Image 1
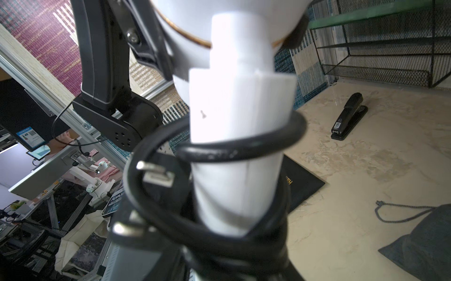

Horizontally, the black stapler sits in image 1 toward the right.
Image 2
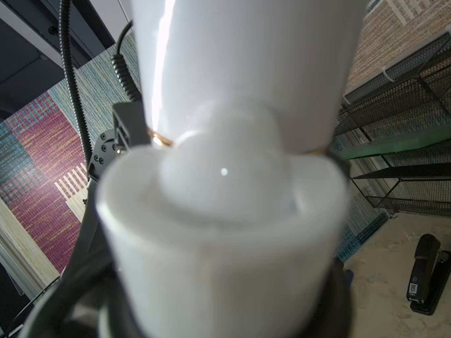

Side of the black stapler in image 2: right.
